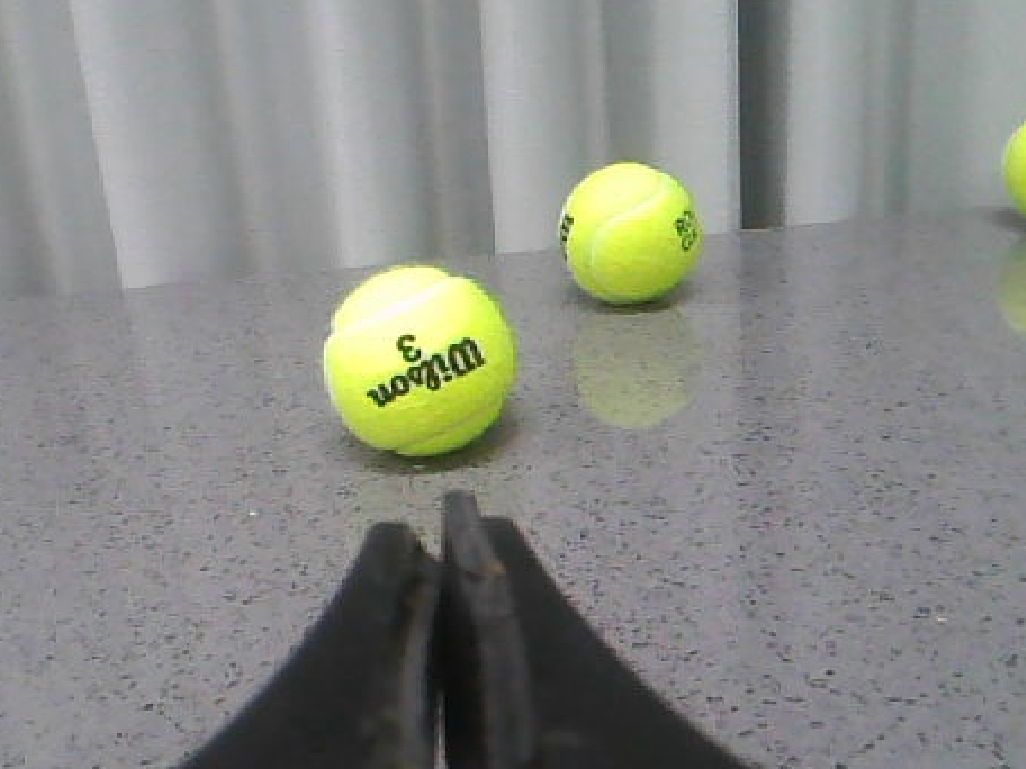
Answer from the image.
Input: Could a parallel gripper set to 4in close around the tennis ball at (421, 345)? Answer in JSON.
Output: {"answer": true}
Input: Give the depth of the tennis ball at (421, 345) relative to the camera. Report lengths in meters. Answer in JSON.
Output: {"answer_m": 0.368}
